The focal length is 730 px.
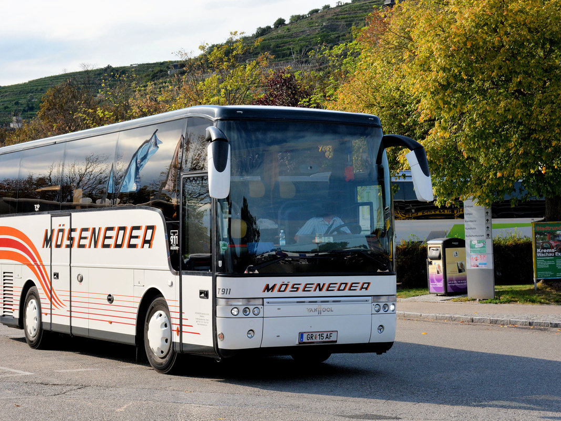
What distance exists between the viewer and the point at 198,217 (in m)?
8.85

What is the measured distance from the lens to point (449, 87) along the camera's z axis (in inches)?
699

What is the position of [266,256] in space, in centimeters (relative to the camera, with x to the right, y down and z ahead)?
(-16, 54, 849)

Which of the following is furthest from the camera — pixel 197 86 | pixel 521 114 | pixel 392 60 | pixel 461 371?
pixel 197 86

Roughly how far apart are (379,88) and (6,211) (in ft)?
41.5

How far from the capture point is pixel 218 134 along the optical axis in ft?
26.5

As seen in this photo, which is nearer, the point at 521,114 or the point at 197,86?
the point at 521,114

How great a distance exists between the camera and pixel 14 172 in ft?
45.2

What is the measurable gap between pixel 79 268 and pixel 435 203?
1130cm

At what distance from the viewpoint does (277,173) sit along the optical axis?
28.5 ft

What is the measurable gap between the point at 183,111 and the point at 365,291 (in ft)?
10.6

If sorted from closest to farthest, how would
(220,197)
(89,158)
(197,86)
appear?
(220,197), (89,158), (197,86)

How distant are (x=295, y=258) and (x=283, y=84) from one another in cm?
3055

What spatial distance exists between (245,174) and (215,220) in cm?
64

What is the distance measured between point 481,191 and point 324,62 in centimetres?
4924

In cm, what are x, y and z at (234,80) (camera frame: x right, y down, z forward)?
(-256, -719, 4045)

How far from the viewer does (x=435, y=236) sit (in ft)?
102

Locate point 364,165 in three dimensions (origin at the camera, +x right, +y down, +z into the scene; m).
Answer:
(1.06, -0.57, 9.24)

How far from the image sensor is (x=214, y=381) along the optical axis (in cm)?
905

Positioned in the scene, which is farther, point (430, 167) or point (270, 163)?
point (430, 167)

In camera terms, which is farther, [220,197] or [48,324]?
[48,324]

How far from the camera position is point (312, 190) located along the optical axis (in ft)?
28.9

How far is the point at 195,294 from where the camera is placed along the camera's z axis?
29.0ft
